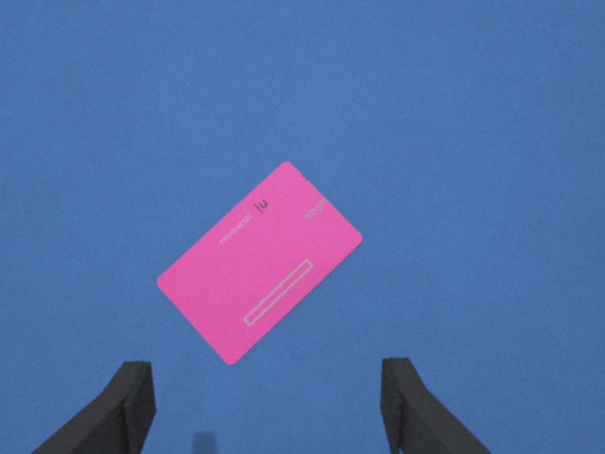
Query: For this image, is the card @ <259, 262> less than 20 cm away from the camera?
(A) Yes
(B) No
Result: (B)
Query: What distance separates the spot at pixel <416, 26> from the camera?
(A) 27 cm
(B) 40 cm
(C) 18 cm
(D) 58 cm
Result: (A)
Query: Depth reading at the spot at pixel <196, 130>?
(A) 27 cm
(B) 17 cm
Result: (A)
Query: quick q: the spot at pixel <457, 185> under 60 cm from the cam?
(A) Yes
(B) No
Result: (A)
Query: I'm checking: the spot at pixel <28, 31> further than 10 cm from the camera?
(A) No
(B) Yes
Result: (B)
